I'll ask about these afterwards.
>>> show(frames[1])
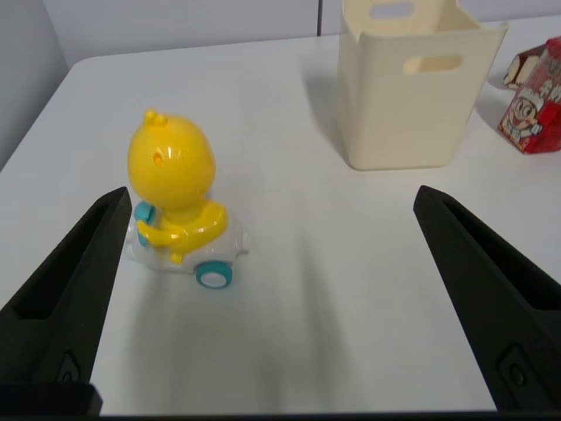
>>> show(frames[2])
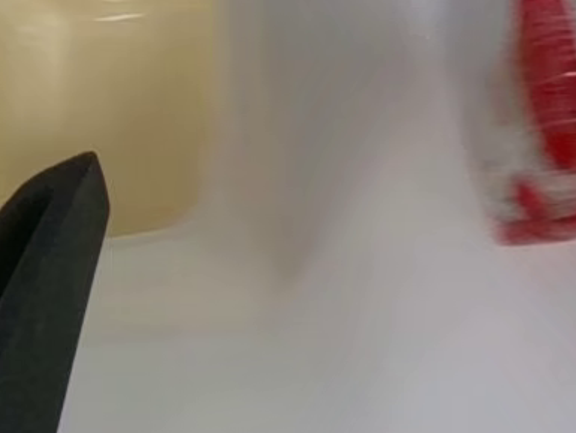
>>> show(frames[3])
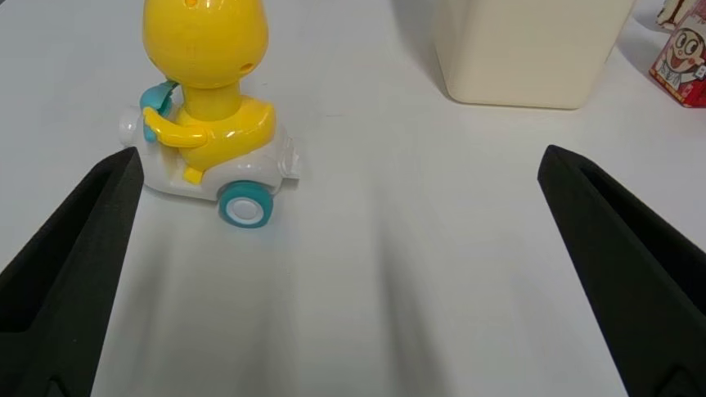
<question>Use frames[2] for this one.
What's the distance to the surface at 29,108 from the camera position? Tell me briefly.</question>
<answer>The surface at 29,108 has a depth from the camera of 33.4 centimetres.</answer>
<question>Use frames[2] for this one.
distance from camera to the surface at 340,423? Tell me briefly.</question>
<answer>The camera is separated from the surface at 340,423 by 29.4 centimetres.</answer>
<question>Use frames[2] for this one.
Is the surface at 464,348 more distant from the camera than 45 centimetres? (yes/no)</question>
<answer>no</answer>
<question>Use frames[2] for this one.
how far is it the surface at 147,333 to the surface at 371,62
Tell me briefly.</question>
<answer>As the crow flies, the surface at 147,333 to the surface at 371,62 is 11.5 centimetres.</answer>
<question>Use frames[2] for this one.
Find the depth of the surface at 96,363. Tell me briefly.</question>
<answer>From where the picture was taken, the surface at 96,363 is about 31.0 centimetres away.</answer>
